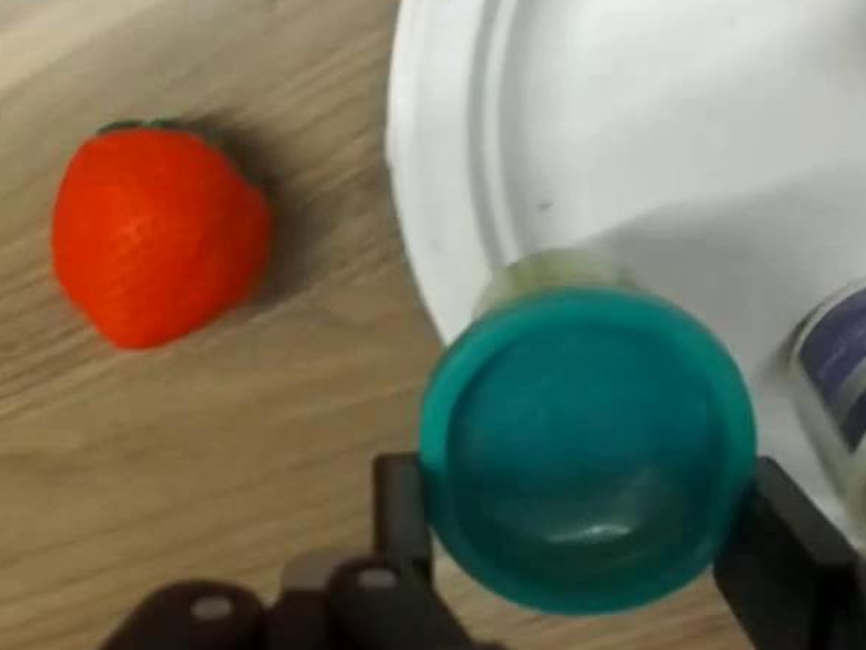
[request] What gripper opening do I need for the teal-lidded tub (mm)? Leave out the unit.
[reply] 50
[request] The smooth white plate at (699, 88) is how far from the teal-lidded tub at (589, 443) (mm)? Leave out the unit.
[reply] 100
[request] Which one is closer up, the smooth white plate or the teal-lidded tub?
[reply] teal-lidded tub
